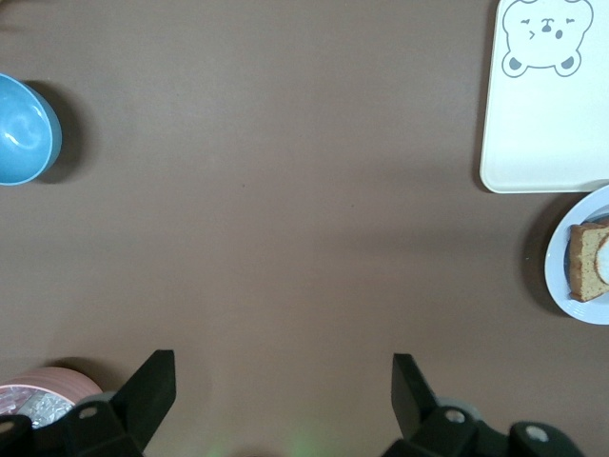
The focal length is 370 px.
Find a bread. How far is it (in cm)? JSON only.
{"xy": [588, 235], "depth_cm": 49.4}
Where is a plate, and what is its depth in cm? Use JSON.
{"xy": [593, 207], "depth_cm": 50.2}
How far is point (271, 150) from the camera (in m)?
0.505
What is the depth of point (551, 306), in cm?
57.1
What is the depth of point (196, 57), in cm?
47.3
